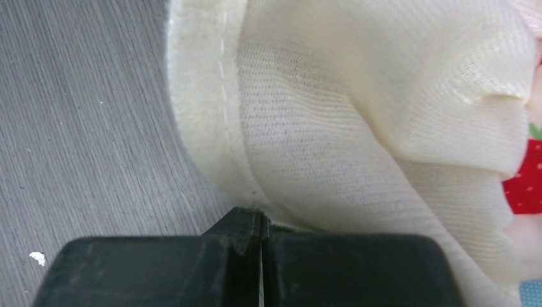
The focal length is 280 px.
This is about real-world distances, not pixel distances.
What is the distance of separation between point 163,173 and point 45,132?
7.3cm

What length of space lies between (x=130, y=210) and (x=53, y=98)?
81 millimetres

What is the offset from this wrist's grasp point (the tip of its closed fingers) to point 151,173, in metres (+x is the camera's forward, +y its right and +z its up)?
(0.019, -0.068, 0.008)

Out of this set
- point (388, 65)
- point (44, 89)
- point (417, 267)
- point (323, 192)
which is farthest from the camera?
point (44, 89)

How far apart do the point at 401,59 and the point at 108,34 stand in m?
0.172

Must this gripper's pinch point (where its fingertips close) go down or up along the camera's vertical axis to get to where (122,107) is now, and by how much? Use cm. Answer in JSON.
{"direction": "up", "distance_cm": 4.8}

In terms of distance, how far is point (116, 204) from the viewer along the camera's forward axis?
165mm

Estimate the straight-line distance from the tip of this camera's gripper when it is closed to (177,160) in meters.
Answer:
0.059

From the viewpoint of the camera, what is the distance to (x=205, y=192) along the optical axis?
0.171 metres

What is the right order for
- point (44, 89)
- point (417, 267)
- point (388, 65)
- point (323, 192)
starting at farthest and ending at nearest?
point (44, 89)
point (388, 65)
point (323, 192)
point (417, 267)

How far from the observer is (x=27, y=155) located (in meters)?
0.161

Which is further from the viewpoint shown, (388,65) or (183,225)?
(183,225)

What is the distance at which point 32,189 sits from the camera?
0.526 ft

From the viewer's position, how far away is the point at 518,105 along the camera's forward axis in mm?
152

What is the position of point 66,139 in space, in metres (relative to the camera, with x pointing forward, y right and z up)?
(0.164, -0.121, 0.010)

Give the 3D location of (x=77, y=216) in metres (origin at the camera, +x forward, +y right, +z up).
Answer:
(0.163, -0.113, -0.035)

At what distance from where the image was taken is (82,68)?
0.166 m

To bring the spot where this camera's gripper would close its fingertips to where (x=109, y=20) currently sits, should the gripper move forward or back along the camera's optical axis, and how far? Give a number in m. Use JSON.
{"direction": "forward", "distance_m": 0.020}

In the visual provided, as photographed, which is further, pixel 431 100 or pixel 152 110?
pixel 152 110

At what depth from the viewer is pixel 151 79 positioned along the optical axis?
171 millimetres

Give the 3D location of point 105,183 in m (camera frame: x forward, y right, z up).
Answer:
(0.165, -0.098, -0.016)

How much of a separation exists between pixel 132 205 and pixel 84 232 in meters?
0.032

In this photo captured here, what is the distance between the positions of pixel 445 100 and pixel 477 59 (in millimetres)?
28

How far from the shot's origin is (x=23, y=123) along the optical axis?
0.529 ft

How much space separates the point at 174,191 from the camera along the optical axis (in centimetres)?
16.9

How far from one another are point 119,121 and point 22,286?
11.0cm
